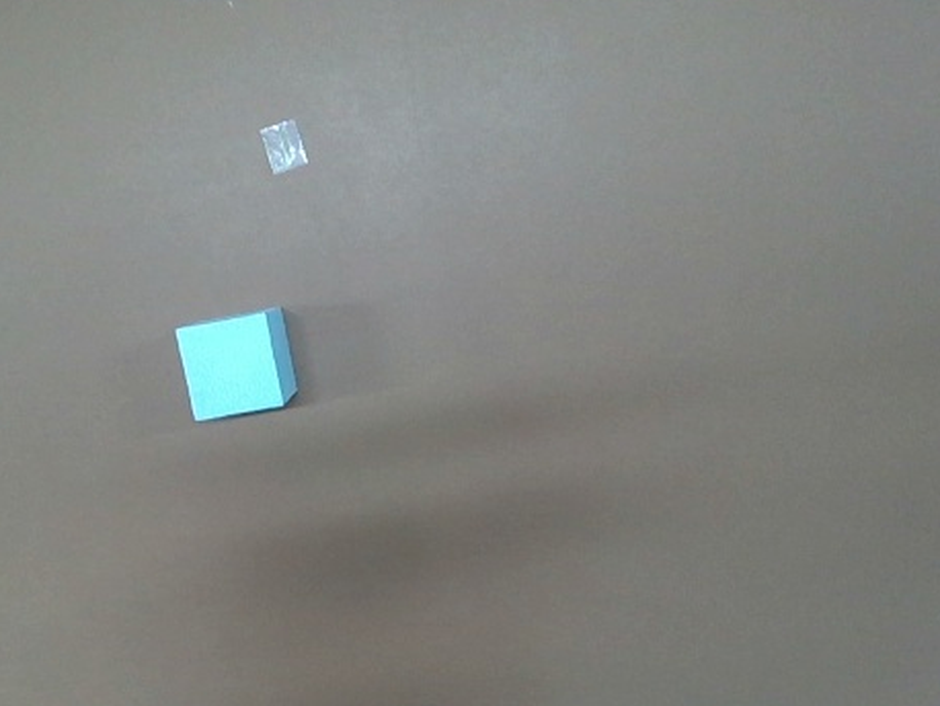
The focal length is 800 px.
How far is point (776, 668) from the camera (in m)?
0.589
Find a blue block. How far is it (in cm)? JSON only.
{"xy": [239, 368], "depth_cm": 49.6}
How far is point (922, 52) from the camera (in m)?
0.487
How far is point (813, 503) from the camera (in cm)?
55.8
